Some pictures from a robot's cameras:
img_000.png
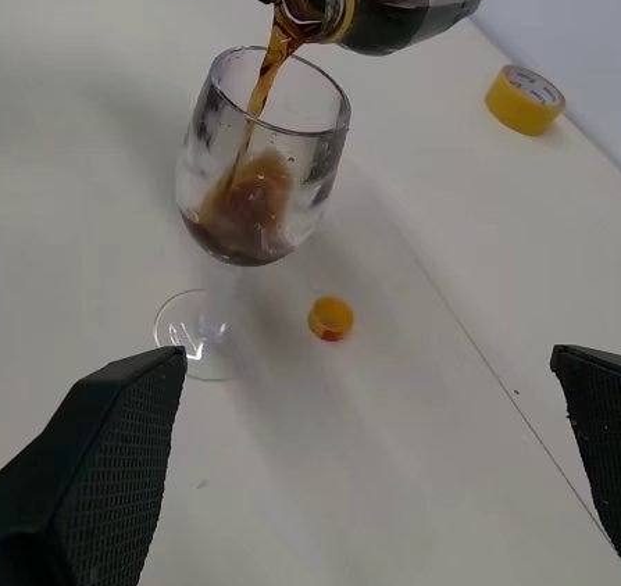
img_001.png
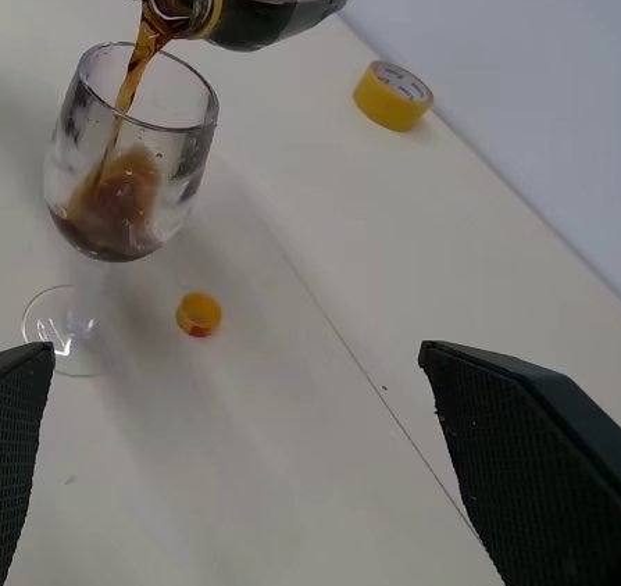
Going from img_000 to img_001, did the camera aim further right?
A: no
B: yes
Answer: B
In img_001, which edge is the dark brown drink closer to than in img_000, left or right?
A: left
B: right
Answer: A
